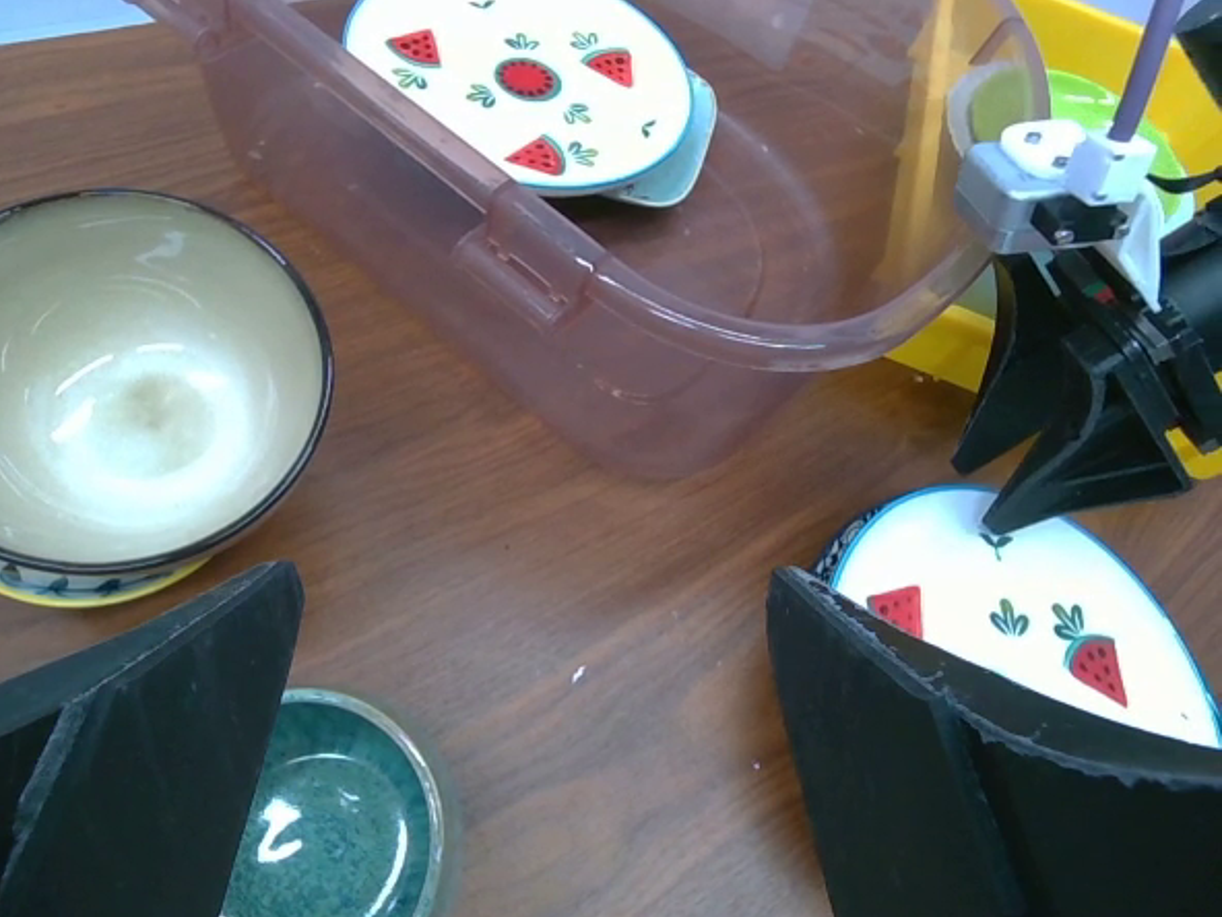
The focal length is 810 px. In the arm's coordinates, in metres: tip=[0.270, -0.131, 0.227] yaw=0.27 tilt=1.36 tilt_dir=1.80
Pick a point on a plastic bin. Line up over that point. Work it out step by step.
Plastic bin: at (655, 333)
Where the gripper would land: (469, 767)
Offset right in the image: about 0.047 m
Offset up in the image: about 0.113 m
Image right, in the arm's axes = (cos(yaw), sin(yaw)) = (cos(0.27), sin(0.27)) = (0.964, 0.267)
Image up, in the arm's axes = (-sin(yaw), cos(yaw)) = (-0.267, 0.964)
Move = offset right * image right + offset up * image up = 0.047 * (0.964, 0.267) + 0.113 * (-0.267, 0.964) = (0.015, 0.121) m
Target = tip + move = (0.270, -0.131) + (0.015, 0.121) = (0.285, -0.010) m
Length of the move = sqrt(0.015^2 + 0.121^2) = 0.122 m
Lined up already (within 0.02 m)? 0.122 >= 0.02, so no
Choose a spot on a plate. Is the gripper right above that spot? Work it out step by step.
Plate: at (523, 54)
Where the gripper would land: (469, 767)
Offset right in the image: about 0.008 m
Offset up in the image: about 0.403 m
Image right, in the arm's axes = (cos(yaw), sin(yaw)) = (cos(0.27), sin(0.27)) = (0.964, 0.267)
Image up, in the arm's axes = (-sin(yaw), cos(yaw)) = (-0.267, 0.964)
Move = offset right * image right + offset up * image up = 0.008 * (0.964, 0.267) + 0.403 * (-0.267, 0.964) = (-0.100, 0.391) m
Target = tip + move = (0.270, -0.131) + (-0.100, 0.391) = (0.170, 0.260) m
Length of the move = sqrt((-0.100)^2 + 0.391^2) = 0.404 m
Lined up (within 0.02 m)? 0.404 >= 0.02, so no
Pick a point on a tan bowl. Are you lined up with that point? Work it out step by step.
Tan bowl: at (118, 358)
Where the gripper would land: (469, 767)
Offset right in the image: about -0.138 m
Offset up in the image: about 0.121 m
Image right, in the arm's axes = (cos(yaw), sin(yaw)) = (cos(0.27), sin(0.27)) = (0.964, 0.267)
Image up, in the arm's axes = (-sin(yaw), cos(yaw)) = (-0.267, 0.964)
Move = offset right * image right + offset up * image up = -0.138 * (0.964, 0.267) + 0.121 * (-0.267, 0.964) = (-0.165, 0.080) m
Target = tip + move = (0.270, -0.131) + (-0.165, 0.080) = (0.105, -0.051) m
Length of the move = sqrt((-0.165)^2 + 0.080^2) = 0.183 m
Lined up (within 0.02 m)? 0.183 >= 0.02, so no
